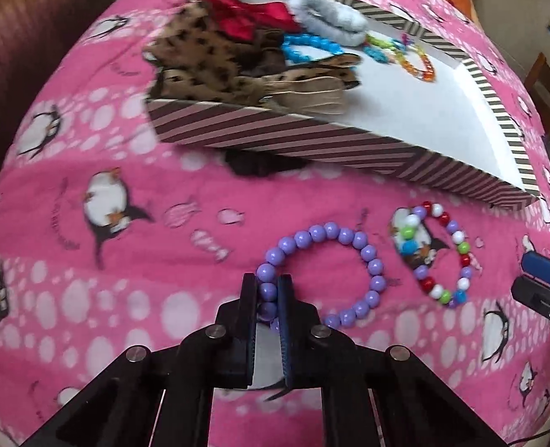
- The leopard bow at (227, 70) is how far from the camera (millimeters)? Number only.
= 120
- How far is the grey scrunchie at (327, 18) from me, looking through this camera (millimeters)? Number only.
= 179
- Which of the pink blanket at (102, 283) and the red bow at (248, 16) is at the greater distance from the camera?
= red bow
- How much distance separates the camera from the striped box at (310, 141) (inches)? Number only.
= 5.1
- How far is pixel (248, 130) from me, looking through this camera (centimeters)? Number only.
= 12.4
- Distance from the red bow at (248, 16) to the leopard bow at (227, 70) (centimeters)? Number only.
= 9.7
